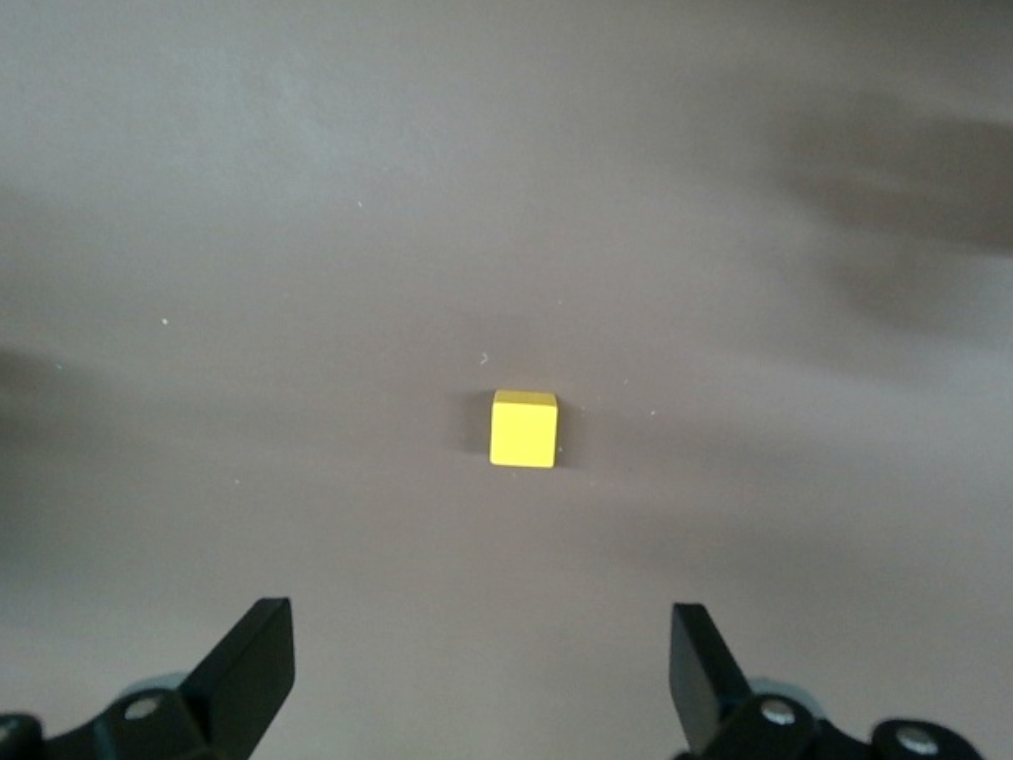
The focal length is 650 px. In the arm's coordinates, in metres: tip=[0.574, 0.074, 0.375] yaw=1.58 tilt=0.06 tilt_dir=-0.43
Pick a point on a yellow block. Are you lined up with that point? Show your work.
Yellow block: at (523, 415)
Where the gripper would land: (523, 380)
Error right in the picture ≈ 0.001 m
Error up in the picture ≈ -0.020 m
Picture right, in the arm's axes = (cos(yaw), sin(yaw)) = (cos(1.58), sin(1.58)) = (-0.009, 1.000)
Picture up, in the arm's axes = (-sin(yaw), cos(yaw)) = (-1.000, -0.009)
Move = error right × picture right + error up × picture up = 0.001 × (-0.009, 1.000) + (-0.020) × (-1.000, -0.009) = (0.020, 0.001) m
Target = tip + move = (0.574, 0.074) + (0.020, 0.001) = (0.594, 0.075) m
Distance to move = √(0.020² + 0.001²) = 0.02002 m
Lined up (within 0.02 m)? 0.02002 ≥ 0.02, so no
